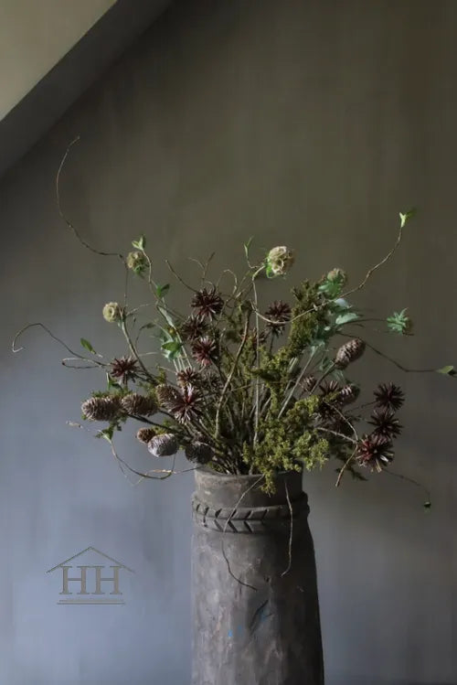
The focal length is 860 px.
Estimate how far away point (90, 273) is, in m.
1.786
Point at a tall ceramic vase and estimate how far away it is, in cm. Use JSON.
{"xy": [254, 583], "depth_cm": 134.9}
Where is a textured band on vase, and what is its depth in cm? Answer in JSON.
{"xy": [249, 516], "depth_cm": 135.1}
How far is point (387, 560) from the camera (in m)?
1.750
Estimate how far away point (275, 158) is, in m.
1.755
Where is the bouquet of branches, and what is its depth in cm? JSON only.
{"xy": [247, 374], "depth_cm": 137.8}
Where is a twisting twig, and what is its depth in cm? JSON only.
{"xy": [65, 217], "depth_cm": 178.2}
